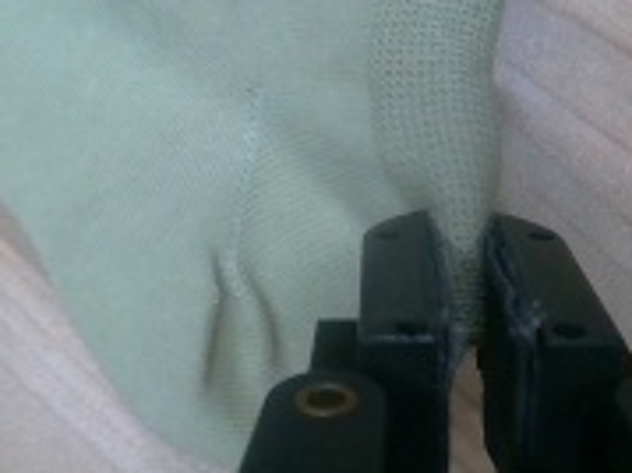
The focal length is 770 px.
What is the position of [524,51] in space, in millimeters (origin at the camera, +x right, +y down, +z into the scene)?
(39, -35, 141)

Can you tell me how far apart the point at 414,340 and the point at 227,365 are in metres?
0.051

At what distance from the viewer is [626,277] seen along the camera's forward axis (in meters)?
0.128

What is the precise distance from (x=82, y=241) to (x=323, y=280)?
1.70 inches

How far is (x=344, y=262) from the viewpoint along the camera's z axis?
0.118 metres

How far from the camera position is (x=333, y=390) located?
74mm

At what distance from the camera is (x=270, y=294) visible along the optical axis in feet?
0.396

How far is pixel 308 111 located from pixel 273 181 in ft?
0.042

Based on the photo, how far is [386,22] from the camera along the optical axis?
0.118 meters

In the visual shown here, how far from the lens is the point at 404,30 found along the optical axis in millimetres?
116

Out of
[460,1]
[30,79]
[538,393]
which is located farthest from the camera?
[30,79]

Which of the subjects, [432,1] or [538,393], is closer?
[538,393]

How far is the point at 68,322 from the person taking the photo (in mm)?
144

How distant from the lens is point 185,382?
0.395 feet

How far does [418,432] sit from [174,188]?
67mm

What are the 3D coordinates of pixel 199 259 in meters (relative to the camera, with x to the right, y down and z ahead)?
(-0.018, 0.004, 0.123)

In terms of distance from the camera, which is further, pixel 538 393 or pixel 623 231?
pixel 623 231
